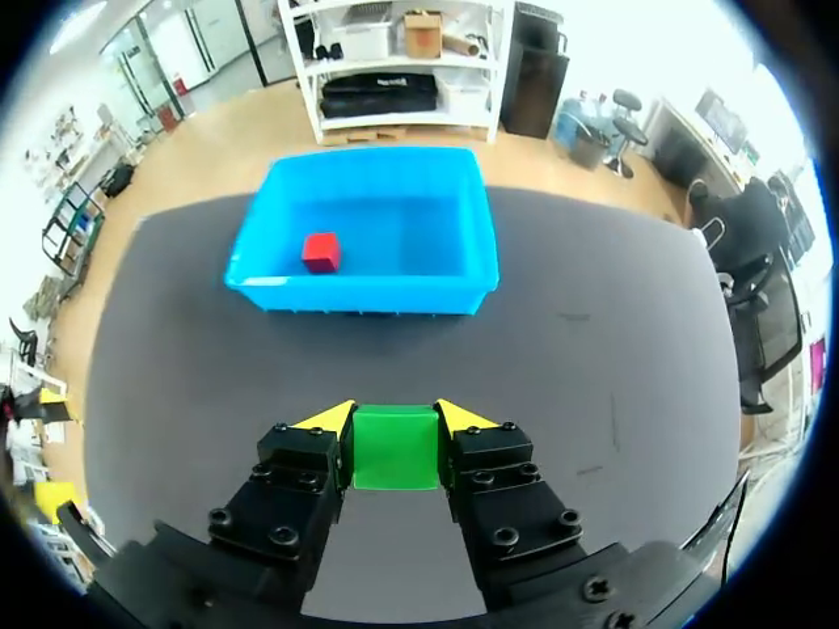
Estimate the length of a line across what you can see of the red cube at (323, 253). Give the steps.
Real size ≈ 3.7 cm
Edges: (303, 253), (340, 253)
Size in pixels = 340 − 303 = 37 px
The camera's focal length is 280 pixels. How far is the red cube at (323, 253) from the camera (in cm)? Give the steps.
Depth = focal length × real size ÷ size in pixels = 280 × 3.7 ÷ 37 = 28.0 cm
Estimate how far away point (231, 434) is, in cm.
21.5
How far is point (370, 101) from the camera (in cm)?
131.3
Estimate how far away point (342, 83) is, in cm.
129.4
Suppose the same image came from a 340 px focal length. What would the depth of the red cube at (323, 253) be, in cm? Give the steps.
Depth = focal length × real size ÷ size in pixels = 340 × 3.7 ÷ 37 = 34.0 cm
